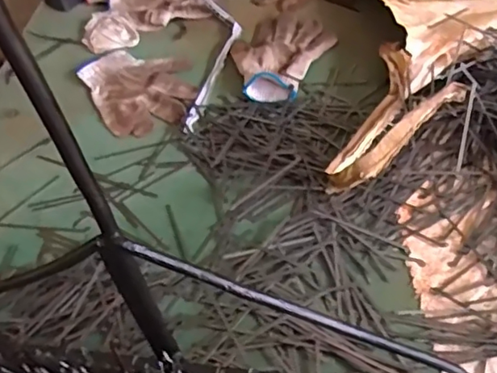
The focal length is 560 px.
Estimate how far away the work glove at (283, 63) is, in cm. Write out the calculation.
Opposite edges: (312, 17), (248, 98)
Physical span ≈ 14.3 cm
Apparent span = √((312 − 248)² + (98 − 17)²) = 103 px
Depth = focal length × physical span ÷ apparent span = 560 × 14.3 ÷ 103 = 77.7 cm
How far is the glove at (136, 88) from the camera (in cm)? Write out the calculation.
Opposite edges: (89, 91), (197, 91)
Physical span ≈ 14.7 cm
Apparent span = 197 − 89 = 108 px
Depth = focal length × physical span ÷ apparent span = 560 × 14.7 ÷ 108 = 76.2 cm
